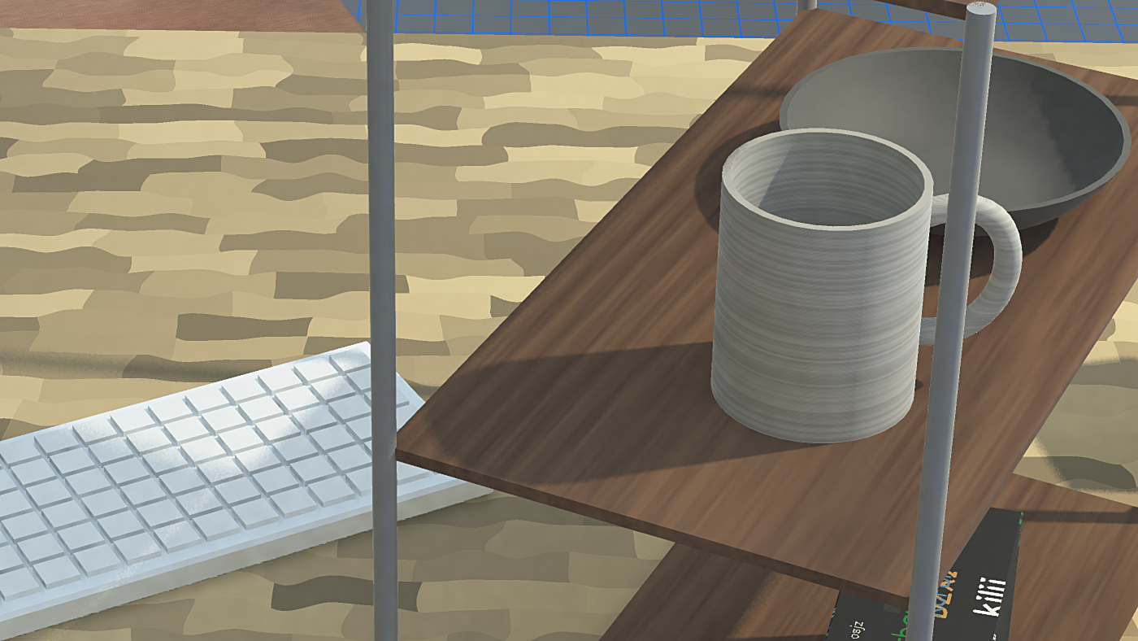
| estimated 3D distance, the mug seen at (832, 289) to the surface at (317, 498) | 0.42 metres |
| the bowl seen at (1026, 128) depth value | 1.30 metres |
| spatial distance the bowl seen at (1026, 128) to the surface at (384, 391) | 0.34 metres |
